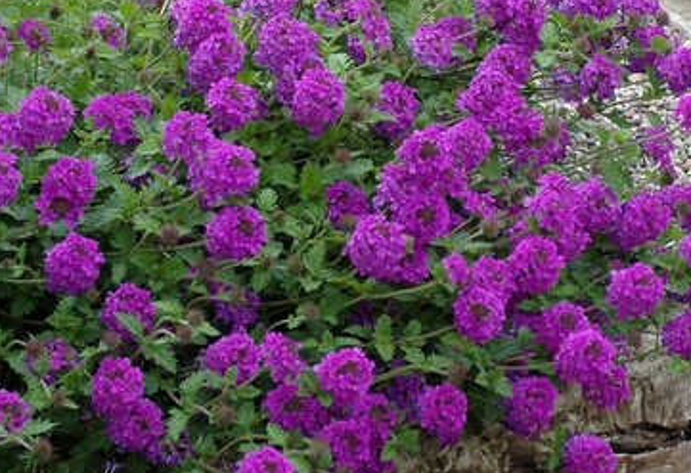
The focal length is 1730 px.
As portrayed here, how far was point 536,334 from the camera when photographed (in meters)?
2.90

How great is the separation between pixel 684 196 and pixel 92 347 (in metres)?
1.09

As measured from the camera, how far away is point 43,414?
2.74 m

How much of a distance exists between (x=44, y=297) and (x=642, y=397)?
3.61 feet

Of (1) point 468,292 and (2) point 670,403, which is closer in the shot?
(1) point 468,292

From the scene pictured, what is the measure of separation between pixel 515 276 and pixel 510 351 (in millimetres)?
154

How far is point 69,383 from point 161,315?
176 millimetres

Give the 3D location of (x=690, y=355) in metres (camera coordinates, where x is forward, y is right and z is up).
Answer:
(2.99, 0.59, -0.20)

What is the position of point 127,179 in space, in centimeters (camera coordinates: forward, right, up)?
(283, -36, 9)

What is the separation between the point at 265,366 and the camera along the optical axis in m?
2.69

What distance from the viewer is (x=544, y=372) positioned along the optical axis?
9.60 ft

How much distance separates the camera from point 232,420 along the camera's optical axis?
2636mm

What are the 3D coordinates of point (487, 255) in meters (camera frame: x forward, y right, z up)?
(2.80, 0.23, -0.03)

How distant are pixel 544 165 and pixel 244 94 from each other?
581 millimetres

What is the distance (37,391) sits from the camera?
2622mm

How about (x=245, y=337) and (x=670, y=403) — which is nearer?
(x=245, y=337)

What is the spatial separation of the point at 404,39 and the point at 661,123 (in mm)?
660

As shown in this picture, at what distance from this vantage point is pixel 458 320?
8.89 feet

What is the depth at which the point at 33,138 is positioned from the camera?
272 centimetres

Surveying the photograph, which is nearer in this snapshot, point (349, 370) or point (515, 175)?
point (349, 370)

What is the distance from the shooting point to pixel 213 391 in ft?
9.11
